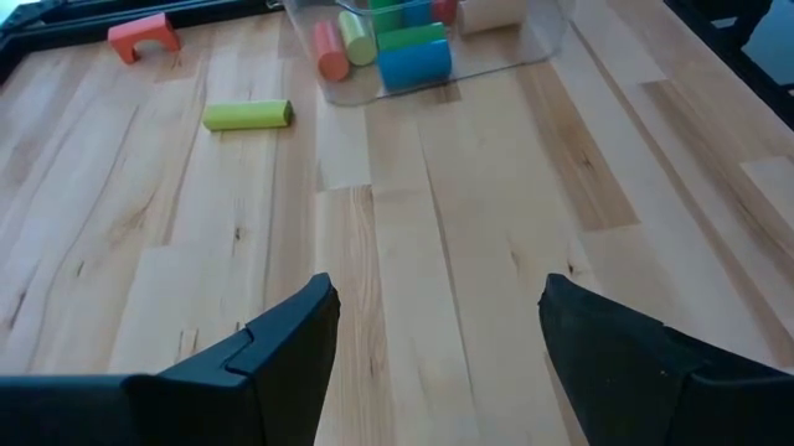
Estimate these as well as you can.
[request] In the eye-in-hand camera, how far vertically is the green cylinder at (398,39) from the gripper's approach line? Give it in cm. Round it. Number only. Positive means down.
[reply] -9
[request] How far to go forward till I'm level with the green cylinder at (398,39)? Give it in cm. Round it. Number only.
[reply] 30
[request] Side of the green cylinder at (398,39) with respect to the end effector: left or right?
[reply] left
